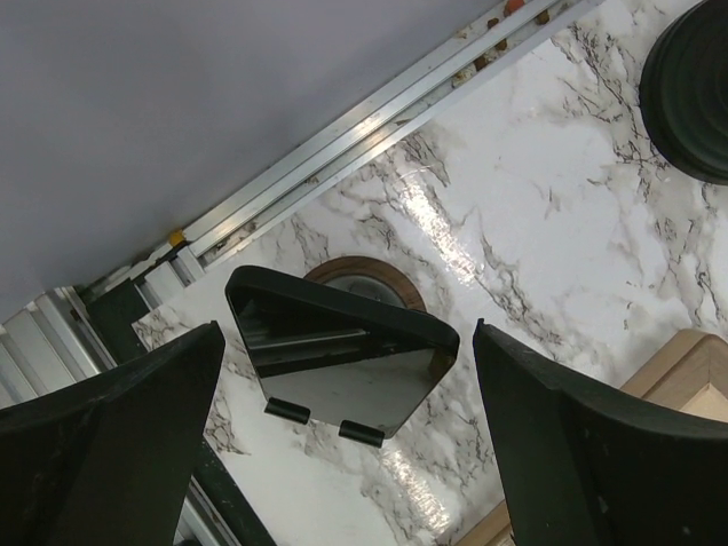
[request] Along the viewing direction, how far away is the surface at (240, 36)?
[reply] Its depth is about 186 mm.
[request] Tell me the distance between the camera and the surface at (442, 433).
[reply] 289 mm from the camera.
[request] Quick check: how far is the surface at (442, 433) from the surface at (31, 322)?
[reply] My estimate is 292 mm.
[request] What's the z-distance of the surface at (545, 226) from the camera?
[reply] Estimated at 281 mm.
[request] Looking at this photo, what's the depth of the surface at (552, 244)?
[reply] It's about 281 mm away.
